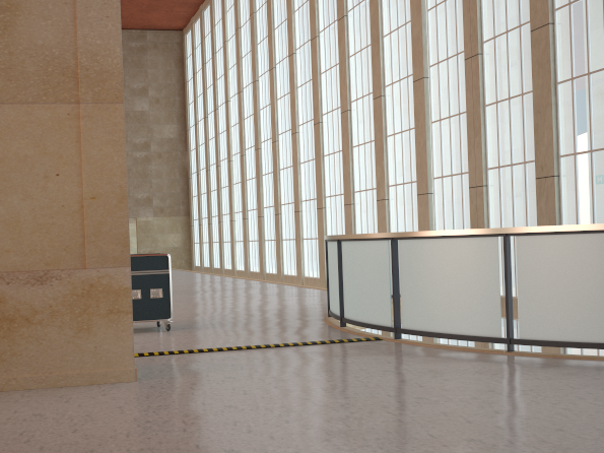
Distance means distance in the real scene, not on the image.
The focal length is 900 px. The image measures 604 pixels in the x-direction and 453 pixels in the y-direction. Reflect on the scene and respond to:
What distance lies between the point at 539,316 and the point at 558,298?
38 centimetres

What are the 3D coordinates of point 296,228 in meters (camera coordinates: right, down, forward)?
(-0.24, 0.08, 40.41)

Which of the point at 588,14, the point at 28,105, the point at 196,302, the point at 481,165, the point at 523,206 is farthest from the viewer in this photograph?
the point at 196,302

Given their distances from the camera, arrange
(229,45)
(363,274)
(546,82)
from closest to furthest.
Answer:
(363,274) < (546,82) < (229,45)

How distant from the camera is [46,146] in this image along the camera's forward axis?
36.1 feet

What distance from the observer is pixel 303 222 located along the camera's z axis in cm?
3997

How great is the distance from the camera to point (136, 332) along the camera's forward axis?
17514 millimetres

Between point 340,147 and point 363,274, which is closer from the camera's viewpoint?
point 363,274

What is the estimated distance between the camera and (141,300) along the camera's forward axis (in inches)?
685

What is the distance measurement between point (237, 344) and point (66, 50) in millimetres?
5911

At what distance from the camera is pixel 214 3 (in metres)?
55.8

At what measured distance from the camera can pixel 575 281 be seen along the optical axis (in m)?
12.2

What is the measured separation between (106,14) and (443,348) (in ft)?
22.3

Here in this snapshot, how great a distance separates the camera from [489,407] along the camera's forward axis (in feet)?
29.1

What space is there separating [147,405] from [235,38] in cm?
4339

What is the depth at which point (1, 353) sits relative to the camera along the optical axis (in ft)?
35.3

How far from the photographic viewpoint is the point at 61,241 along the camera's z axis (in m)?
11.0

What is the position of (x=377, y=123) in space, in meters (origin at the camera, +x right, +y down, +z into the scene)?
(2.56, -3.52, 31.10)

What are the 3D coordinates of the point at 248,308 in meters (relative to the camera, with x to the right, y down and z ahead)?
(-1.38, 2.09, 22.89)

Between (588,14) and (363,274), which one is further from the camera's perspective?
(588,14)

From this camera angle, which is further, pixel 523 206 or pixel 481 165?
pixel 481 165

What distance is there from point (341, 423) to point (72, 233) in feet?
15.1

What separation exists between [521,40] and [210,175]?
125ft
